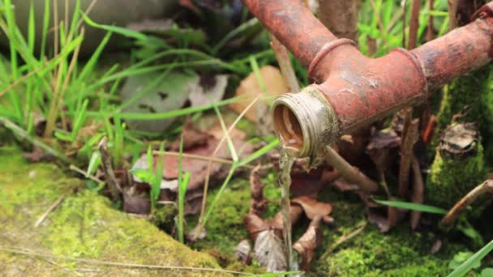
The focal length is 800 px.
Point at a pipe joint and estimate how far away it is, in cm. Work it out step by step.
Position in the image: (305, 121)
Edges: (285, 93), (323, 151)
Span in the image = √((323 − 285)² + (151 − 93)²) = 69 px
Real span ≈ 4.2 cm
Depth = focal length × real span ÷ span in the image = 800 × 4.2 ÷ 69 = 48.7 cm
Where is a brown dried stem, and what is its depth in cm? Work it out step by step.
Position in the image: (199, 158)
Edges: (153, 151), (254, 167)
Span in the image = √((254 − 153)² + (167 − 151)²) = 102 px
Real span ≈ 8.2 cm
Depth = focal length × real span ÷ span in the image = 800 × 8.2 ÷ 102 = 64.3 cm
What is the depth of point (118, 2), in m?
0.773
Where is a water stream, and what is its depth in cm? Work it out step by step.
Position in the image: (285, 199)
Edges: (285, 146), (289, 269)
Span in the image = √((289 − 285)² + (269 − 146)²) = 123 px
Real span ≈ 8.8 cm
Depth = focal length × real span ÷ span in the image = 800 × 8.8 ÷ 123 = 57.2 cm
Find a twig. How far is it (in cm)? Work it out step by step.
Position in the image: (210, 166)
Edges: (194, 229), (259, 95)
Span in the image = √((259 − 194)² + (229 − 95)²) = 149 px
Real span ≈ 11.5 cm
Depth = focal length × real span ÷ span in the image = 800 × 11.5 ÷ 149 = 61.7 cm
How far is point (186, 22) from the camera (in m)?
0.816
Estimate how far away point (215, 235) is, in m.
0.632
